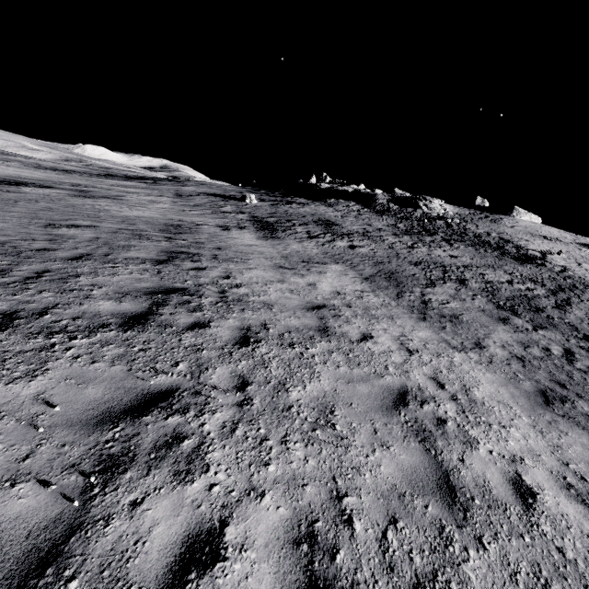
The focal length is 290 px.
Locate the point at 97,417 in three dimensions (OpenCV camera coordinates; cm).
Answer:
(-236, 147, 352)

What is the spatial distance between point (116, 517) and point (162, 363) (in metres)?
2.31

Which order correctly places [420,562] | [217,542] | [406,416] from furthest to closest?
[406,416] > [420,562] > [217,542]

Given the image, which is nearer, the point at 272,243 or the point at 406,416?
the point at 406,416

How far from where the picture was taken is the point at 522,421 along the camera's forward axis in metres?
5.61

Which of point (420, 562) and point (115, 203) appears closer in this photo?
point (420, 562)

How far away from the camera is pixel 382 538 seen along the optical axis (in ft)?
9.68

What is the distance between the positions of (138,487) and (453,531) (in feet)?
10.9

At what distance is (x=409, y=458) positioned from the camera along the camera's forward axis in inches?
157

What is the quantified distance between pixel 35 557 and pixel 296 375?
12.0ft

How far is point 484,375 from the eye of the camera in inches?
281

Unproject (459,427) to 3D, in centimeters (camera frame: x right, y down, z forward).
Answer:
(273, 220, 488)

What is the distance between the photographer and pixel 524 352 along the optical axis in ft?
30.3

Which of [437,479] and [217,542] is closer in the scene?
[217,542]

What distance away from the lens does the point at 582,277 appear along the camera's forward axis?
71.3ft

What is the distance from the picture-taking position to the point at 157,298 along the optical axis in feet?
22.7

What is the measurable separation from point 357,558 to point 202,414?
2322 mm

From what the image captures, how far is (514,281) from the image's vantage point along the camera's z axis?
18.0 m

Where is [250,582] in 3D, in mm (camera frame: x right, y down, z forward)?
(-357, 2352, 2408)

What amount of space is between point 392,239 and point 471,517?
23.5 metres

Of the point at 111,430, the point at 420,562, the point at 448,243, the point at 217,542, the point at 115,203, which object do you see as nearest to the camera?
the point at 217,542

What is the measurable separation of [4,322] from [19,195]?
47.6 ft

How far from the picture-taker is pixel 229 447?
3543 mm
